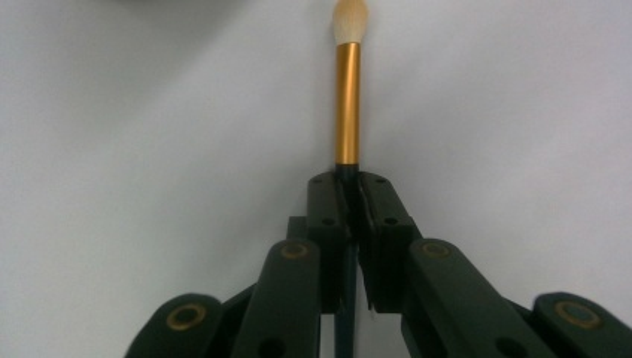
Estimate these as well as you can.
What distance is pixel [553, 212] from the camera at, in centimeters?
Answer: 11.5 centimeters
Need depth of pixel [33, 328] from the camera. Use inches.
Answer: 4.3 inches
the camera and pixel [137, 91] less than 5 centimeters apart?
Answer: no
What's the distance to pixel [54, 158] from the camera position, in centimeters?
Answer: 10.2 centimeters
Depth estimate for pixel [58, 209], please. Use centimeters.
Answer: 10.4 centimeters
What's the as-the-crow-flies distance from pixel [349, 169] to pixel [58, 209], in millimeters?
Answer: 94 millimeters
